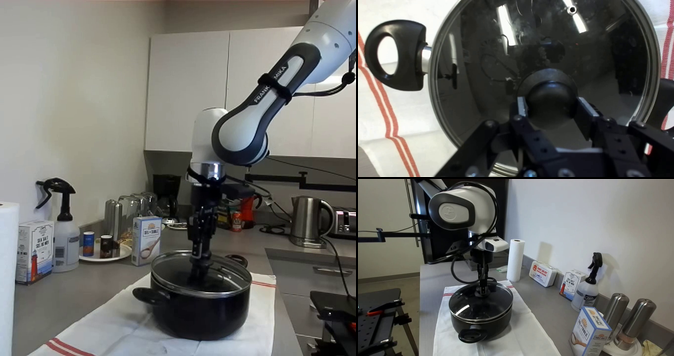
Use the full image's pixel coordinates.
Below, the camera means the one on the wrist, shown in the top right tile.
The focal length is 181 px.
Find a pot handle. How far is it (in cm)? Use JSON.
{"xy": [405, 83], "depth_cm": 22.7}
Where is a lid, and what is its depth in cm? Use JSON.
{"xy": [481, 73], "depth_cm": 20.9}
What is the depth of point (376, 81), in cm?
33.4
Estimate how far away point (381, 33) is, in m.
0.210
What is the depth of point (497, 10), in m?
0.189
